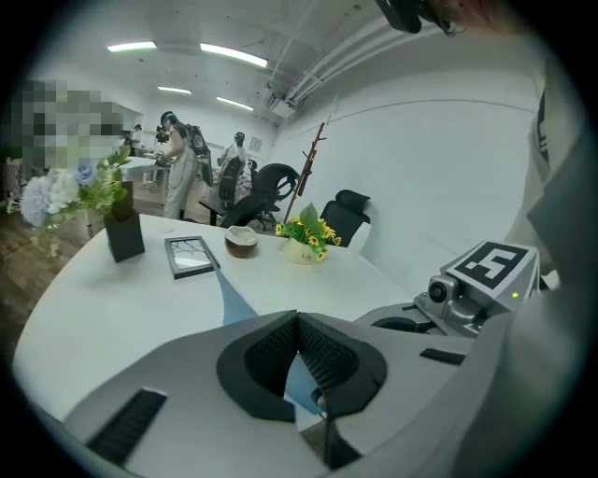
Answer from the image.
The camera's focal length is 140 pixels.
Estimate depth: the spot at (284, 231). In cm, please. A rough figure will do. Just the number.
47
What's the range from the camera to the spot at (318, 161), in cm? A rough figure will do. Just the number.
197
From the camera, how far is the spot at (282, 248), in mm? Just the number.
544
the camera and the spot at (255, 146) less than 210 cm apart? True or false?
False.
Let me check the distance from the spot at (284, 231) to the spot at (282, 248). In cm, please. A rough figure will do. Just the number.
10
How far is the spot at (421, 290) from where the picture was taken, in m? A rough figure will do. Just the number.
0.65
